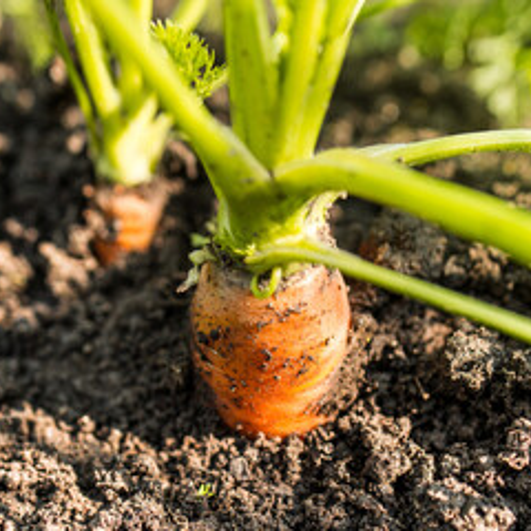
The camera is separated from the carrot root @ (271,348) by seven inches.
